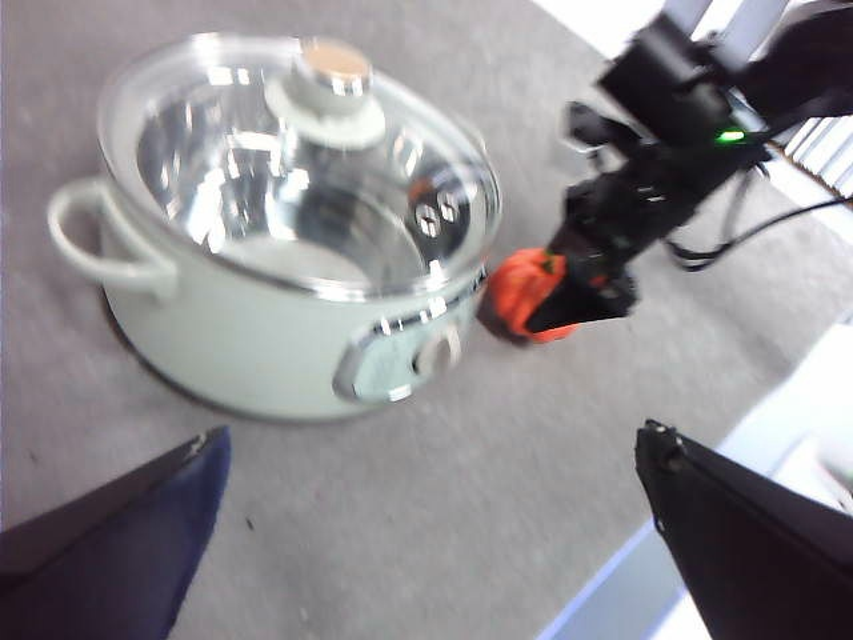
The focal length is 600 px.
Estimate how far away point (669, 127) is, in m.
0.366
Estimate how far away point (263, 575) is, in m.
0.343
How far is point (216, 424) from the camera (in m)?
0.396
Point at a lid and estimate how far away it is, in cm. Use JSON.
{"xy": [303, 200], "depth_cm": 49.5}
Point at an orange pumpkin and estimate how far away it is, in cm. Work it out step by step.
Position in the image: (525, 279)
Edges: (521, 249), (538, 342)
Size in pixels = sqrt((538 - 521)^2 + (342 - 249)^2) = 95 px
Real size: about 7.9 cm
Depth = focal length * real size / size in pixels = 600 * 7.9 / 95 = 49.9 cm
